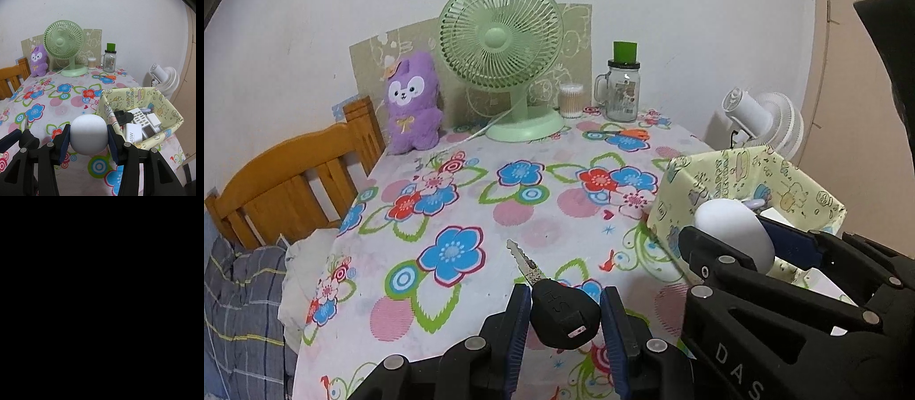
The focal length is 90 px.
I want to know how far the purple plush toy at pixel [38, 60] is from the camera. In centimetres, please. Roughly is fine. 47
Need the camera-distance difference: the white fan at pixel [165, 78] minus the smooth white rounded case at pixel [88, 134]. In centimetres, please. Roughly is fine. 50
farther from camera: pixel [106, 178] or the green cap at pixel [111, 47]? green cap at pixel [111, 47]
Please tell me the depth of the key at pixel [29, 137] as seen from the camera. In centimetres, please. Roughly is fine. 10
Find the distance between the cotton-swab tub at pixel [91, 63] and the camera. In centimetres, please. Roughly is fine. 58
